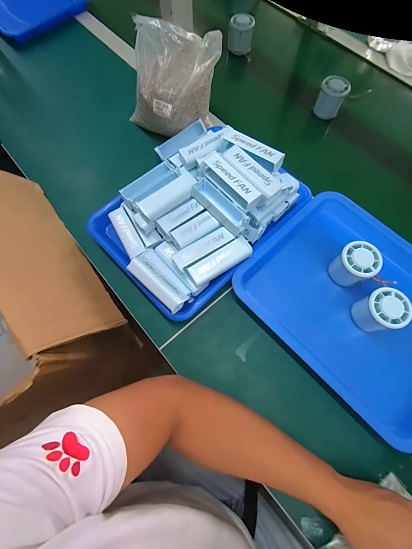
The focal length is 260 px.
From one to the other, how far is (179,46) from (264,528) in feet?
2.72

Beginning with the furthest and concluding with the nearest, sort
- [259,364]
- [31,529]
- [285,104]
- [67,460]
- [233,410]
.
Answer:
[285,104] → [259,364] → [233,410] → [67,460] → [31,529]

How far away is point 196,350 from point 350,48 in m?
0.86

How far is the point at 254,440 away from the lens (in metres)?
0.33

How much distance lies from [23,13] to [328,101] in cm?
80.8

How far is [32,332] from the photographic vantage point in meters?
0.30

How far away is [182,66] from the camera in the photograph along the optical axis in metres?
0.47

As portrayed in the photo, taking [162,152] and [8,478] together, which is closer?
[8,478]

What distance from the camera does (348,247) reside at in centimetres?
39.7

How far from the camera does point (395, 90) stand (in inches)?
27.32

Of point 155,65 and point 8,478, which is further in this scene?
point 155,65

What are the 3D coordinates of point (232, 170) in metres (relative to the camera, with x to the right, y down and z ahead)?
(0.039, -0.154, 0.391)

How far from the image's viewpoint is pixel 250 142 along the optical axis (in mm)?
412

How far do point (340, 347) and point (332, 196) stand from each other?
254mm

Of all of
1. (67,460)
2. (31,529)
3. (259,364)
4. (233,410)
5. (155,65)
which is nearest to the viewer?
(31,529)

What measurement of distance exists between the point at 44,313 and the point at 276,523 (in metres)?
0.51

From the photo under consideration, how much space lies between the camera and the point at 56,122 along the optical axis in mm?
621

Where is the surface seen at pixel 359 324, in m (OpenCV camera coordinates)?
(0.239, 0.079, 0.412)

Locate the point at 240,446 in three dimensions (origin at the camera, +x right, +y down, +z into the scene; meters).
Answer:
(0.042, 0.211, 0.324)

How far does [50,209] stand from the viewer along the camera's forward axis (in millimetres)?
478

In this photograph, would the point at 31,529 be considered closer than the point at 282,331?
Yes

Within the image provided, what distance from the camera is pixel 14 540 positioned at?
0.500ft

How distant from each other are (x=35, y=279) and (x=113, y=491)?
26.9 cm
